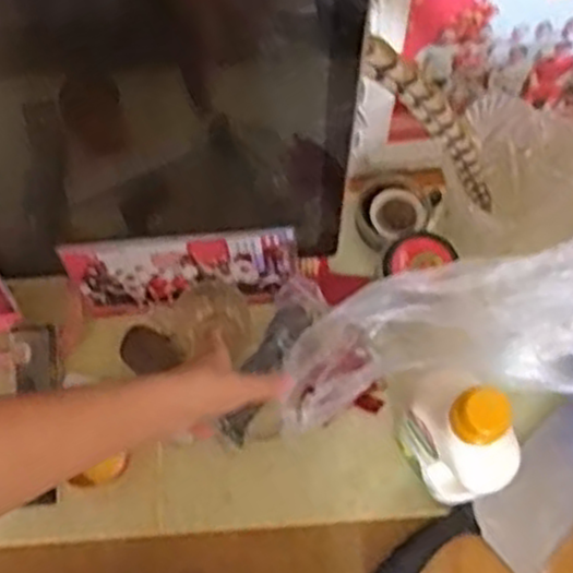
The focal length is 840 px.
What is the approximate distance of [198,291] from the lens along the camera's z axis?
0.835m

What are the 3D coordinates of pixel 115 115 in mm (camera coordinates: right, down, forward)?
(-186, -186, 899)

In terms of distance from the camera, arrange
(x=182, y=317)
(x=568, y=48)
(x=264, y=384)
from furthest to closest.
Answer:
1. (x=182, y=317)
2. (x=568, y=48)
3. (x=264, y=384)

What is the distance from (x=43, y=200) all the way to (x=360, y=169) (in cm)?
35.0

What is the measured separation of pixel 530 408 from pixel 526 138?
26.7 cm

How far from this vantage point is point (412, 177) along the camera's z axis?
2.960 feet

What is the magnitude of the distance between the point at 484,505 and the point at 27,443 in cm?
53.8

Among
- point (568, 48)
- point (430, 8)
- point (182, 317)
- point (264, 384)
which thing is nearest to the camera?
point (264, 384)

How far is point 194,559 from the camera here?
804mm

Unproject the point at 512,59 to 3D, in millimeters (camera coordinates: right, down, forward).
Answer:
(210, -211, 769)

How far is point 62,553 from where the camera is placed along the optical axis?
2.627 ft

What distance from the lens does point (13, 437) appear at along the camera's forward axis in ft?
1.339

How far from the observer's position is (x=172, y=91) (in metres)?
0.884

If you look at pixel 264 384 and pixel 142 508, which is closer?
pixel 264 384

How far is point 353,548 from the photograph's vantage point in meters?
0.806

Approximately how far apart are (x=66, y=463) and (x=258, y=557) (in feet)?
1.329

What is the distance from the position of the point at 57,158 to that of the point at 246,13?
29.7 cm

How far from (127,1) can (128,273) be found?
36.1 centimetres

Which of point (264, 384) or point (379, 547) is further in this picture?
point (379, 547)

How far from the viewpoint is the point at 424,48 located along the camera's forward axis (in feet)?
2.435

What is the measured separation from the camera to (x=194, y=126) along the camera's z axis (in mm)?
891

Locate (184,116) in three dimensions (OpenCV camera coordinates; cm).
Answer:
(-10.9, -18.2, 88.8)
